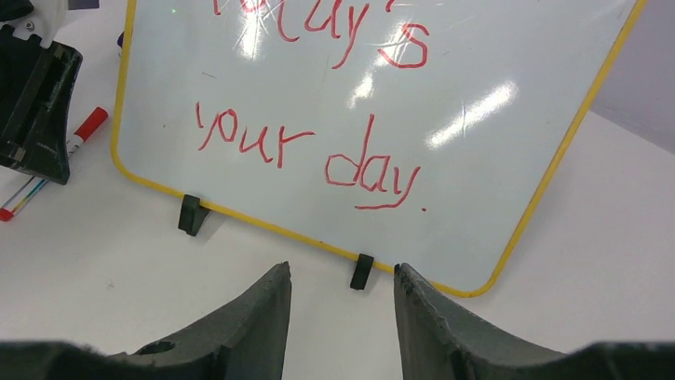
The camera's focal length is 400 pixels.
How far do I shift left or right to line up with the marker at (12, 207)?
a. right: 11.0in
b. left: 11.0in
b
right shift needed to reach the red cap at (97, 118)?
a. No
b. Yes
a
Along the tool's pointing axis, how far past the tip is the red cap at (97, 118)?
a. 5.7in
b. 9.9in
b
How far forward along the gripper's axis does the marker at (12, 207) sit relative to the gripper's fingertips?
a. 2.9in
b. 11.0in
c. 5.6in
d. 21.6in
c
